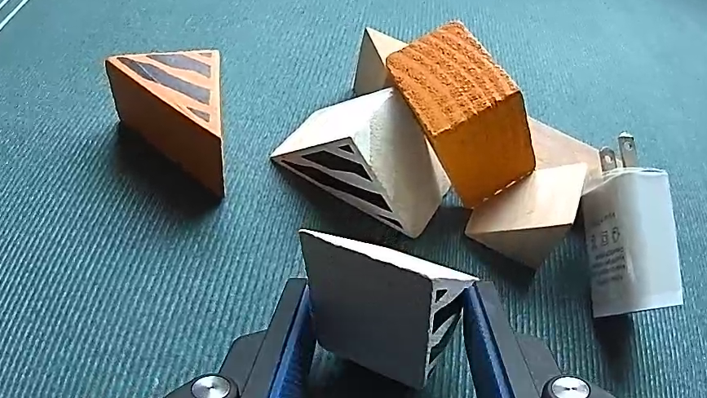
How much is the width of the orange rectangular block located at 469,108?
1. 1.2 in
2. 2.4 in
1.
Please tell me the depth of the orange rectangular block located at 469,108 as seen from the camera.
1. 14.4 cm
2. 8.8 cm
1.
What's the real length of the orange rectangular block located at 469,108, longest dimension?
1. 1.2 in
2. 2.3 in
2.
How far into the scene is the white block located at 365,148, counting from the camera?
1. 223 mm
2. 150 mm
2.
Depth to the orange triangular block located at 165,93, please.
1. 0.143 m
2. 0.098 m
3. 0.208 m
1.
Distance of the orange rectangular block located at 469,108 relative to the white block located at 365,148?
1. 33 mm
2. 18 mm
1.
